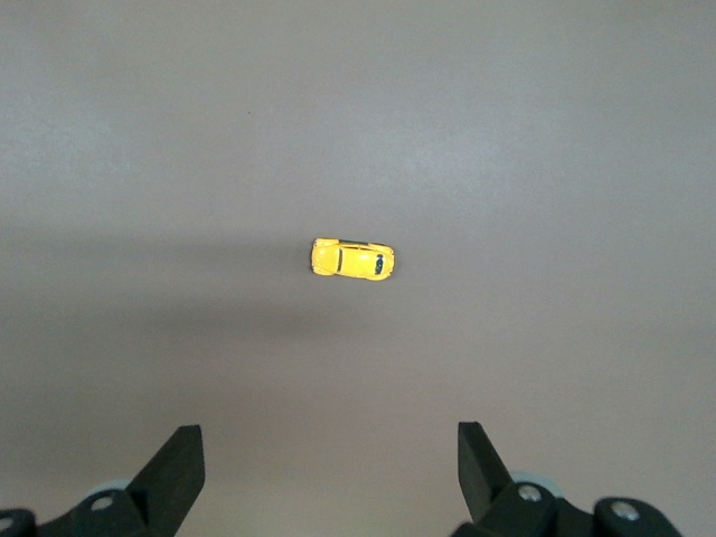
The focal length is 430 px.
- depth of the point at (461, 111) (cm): 55.2
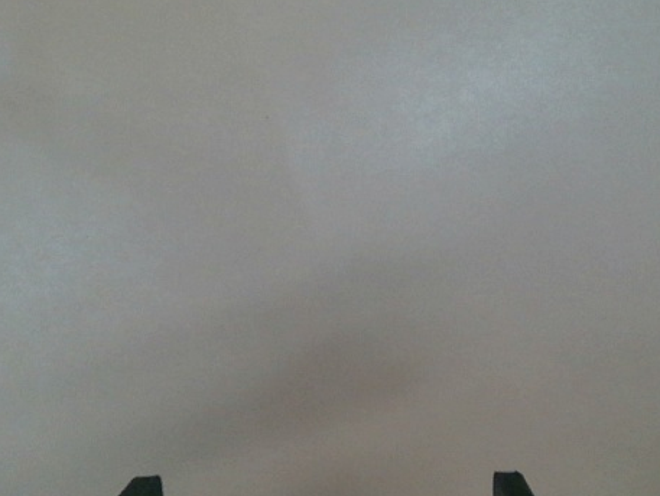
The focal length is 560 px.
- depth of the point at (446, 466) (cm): 64.3
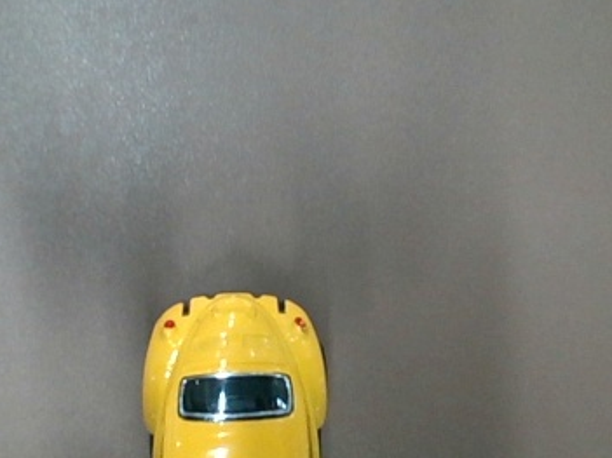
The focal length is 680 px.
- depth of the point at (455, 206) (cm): 19.4
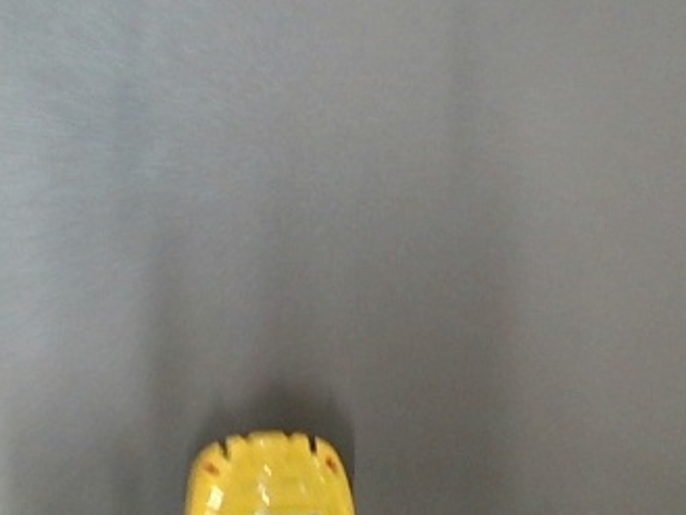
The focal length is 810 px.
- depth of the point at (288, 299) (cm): 23.0
